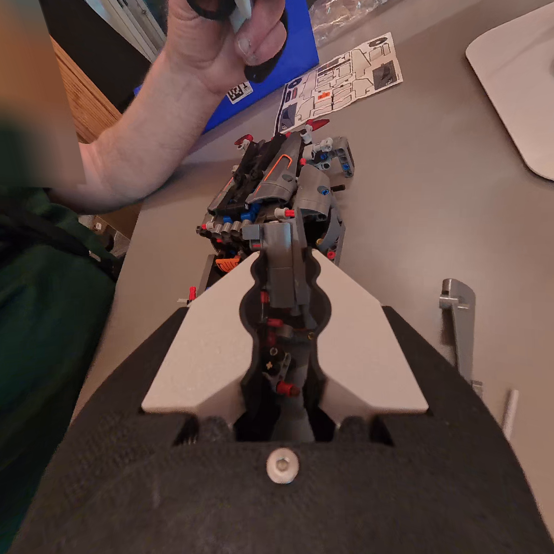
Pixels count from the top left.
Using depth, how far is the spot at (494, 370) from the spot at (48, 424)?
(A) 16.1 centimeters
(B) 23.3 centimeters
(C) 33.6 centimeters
C
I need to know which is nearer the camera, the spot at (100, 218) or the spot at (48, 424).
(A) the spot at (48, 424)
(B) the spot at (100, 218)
A
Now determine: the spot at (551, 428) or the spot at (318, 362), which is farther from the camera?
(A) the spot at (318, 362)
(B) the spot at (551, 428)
B
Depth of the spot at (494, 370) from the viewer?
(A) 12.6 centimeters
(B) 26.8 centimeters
A
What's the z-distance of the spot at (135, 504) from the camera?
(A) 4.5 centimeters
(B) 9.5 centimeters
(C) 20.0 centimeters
A
